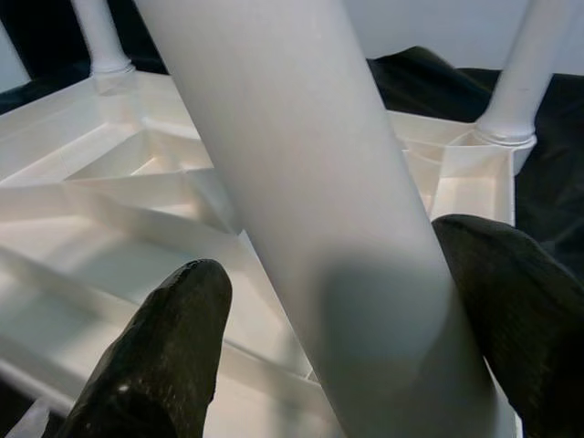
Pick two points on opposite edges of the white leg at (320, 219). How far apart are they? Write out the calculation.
Physical span ≈ 3.7 cm
Edges: (257, 250), (409, 176)
Span in pixels = √((409 − 257)² + (250 − 176)²) = 169 px
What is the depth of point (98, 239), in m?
0.261
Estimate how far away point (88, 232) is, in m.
0.266
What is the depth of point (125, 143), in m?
0.348
